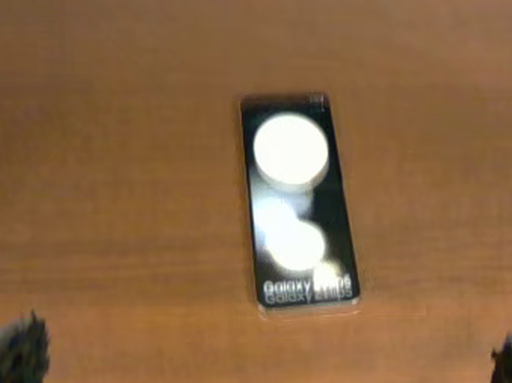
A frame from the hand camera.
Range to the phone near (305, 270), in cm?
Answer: 33.1 cm
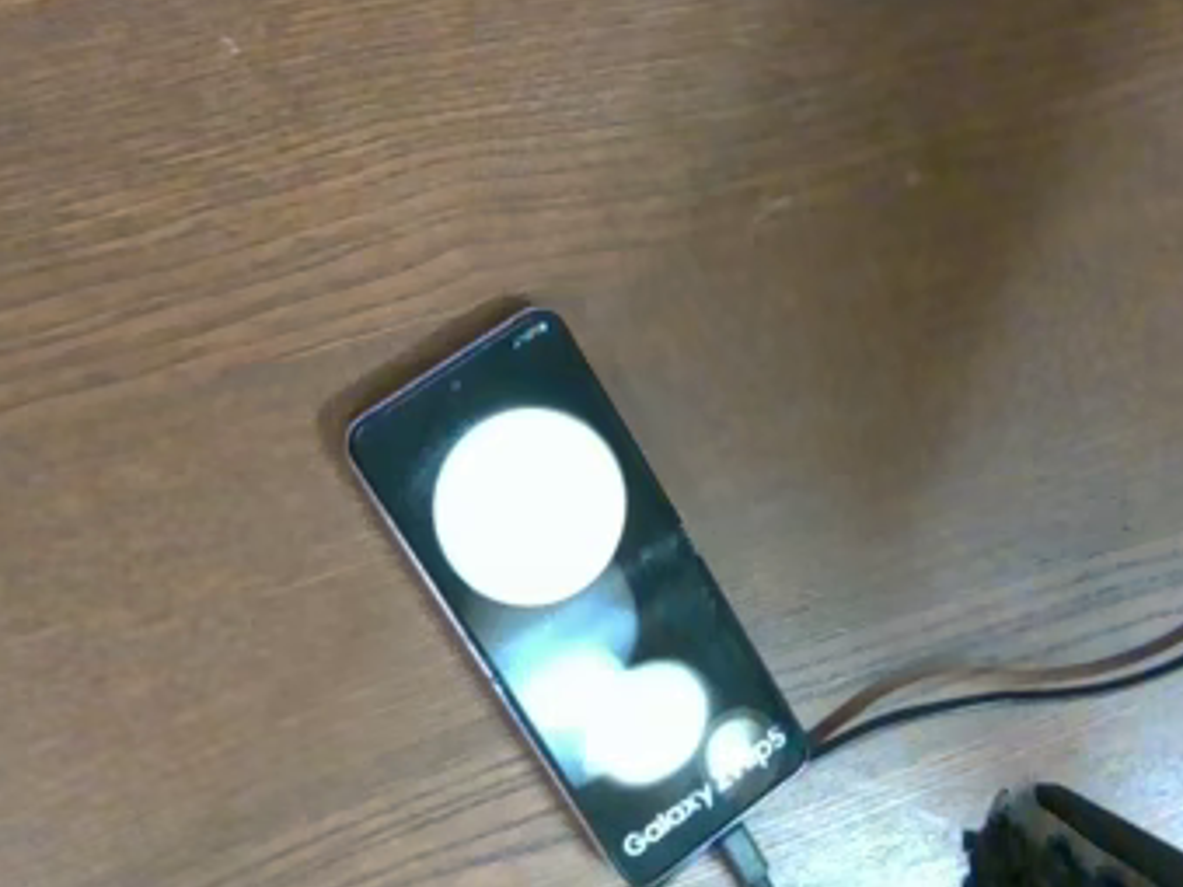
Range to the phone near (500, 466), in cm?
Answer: 31.6 cm
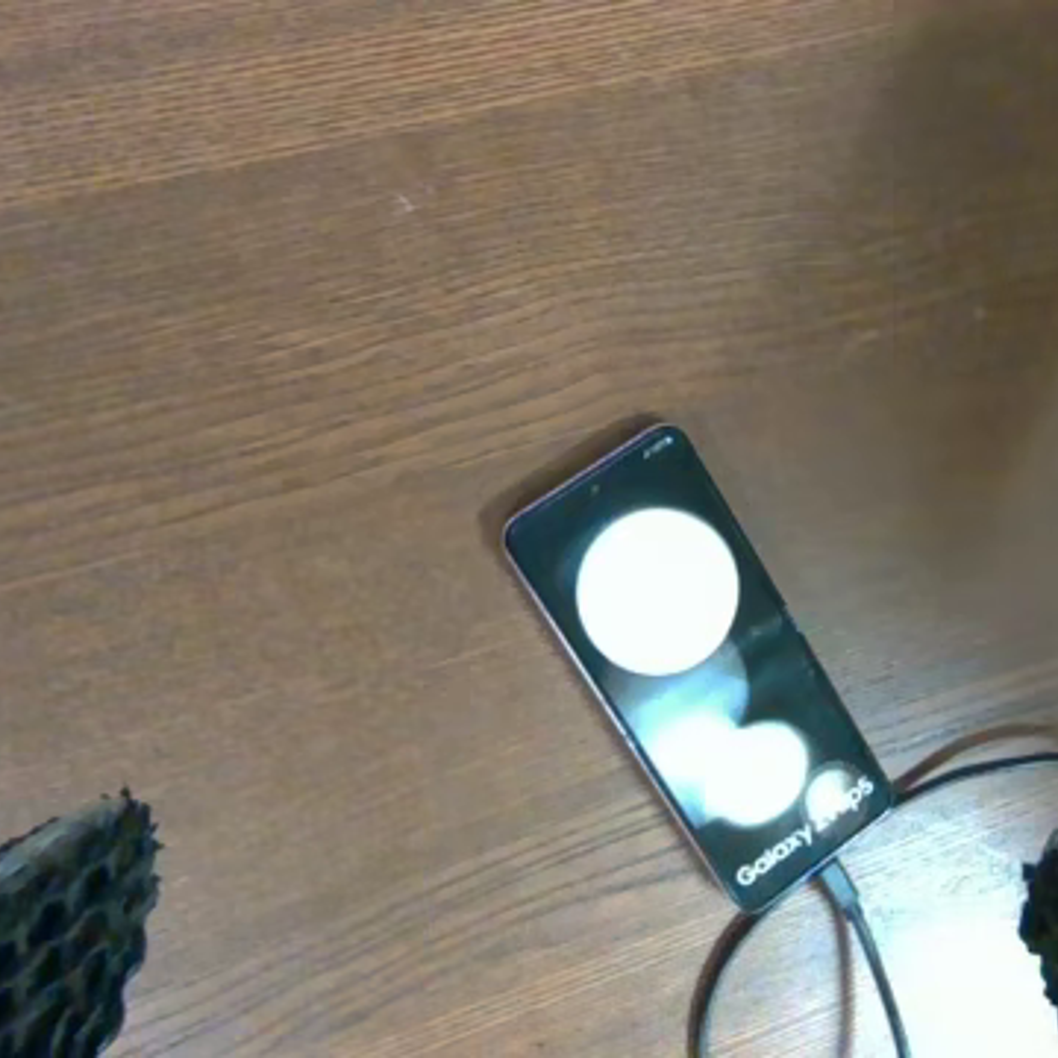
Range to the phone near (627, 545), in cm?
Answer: 31.5 cm
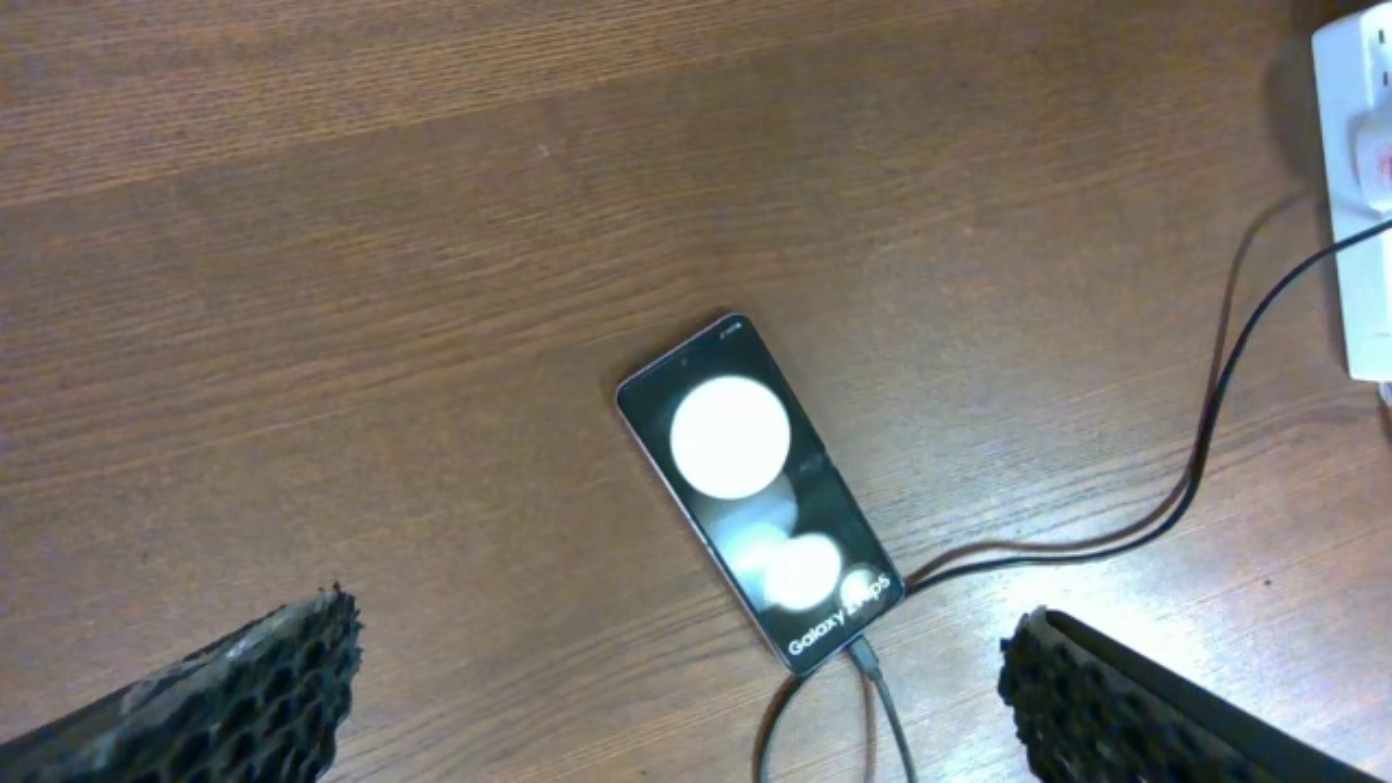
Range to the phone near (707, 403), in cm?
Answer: 31.5 cm
